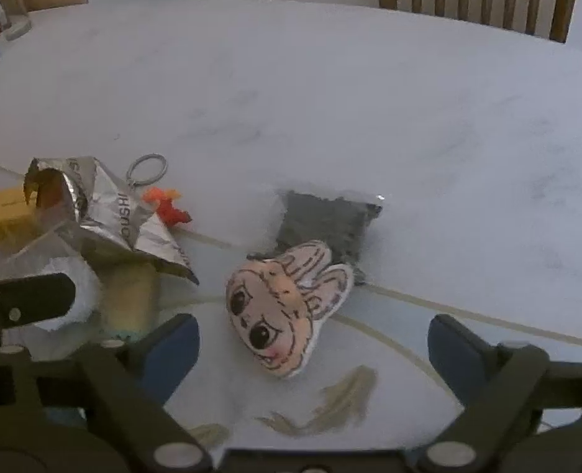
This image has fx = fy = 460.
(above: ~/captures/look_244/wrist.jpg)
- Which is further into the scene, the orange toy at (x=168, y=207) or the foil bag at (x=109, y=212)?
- The orange toy.
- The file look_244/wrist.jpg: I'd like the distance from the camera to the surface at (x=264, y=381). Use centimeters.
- 20 centimetres.
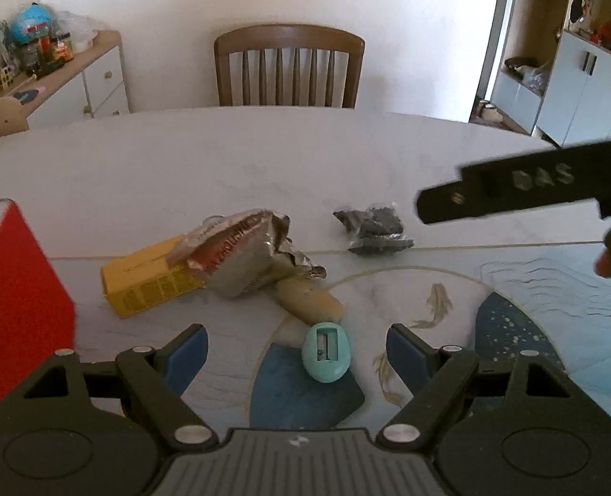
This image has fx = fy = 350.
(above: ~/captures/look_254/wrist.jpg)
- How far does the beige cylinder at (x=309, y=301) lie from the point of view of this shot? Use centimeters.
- 24 centimetres.
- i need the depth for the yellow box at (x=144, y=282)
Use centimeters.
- 22 centimetres.
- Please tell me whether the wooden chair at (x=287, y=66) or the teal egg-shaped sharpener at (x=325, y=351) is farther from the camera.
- The wooden chair.
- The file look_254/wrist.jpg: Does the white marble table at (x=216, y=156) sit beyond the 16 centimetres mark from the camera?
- Yes.
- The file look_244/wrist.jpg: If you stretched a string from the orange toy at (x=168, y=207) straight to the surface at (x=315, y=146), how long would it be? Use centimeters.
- 10 centimetres.
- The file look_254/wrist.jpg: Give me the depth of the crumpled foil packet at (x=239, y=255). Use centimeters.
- 22 centimetres.
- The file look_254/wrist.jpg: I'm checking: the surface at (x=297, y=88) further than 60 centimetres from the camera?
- Yes.
